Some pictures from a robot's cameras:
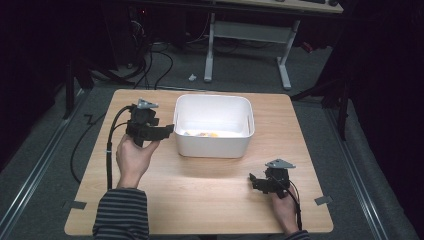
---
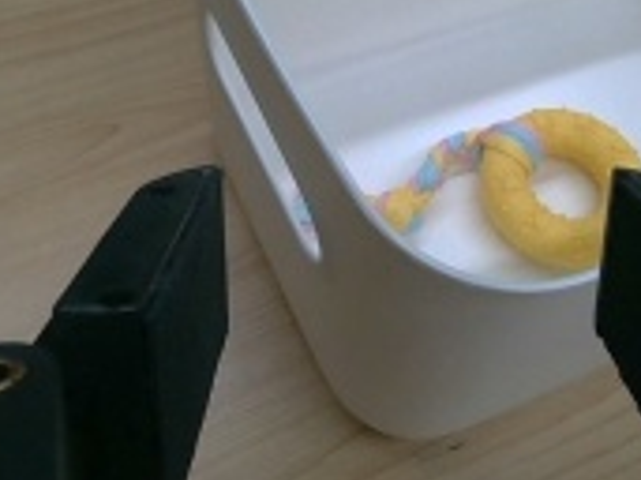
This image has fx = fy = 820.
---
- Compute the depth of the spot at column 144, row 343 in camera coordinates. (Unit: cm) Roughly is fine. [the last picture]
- 7 cm
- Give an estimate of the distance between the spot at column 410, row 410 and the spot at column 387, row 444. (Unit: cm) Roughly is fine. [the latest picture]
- 5 cm
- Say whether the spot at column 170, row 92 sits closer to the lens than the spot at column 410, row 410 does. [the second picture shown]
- No
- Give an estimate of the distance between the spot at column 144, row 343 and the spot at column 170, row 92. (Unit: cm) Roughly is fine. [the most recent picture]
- 29 cm
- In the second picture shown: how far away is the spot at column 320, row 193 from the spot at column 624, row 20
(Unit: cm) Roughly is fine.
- 27 cm
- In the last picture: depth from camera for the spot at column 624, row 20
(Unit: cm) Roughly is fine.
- 38 cm
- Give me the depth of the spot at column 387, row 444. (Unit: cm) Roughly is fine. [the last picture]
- 29 cm
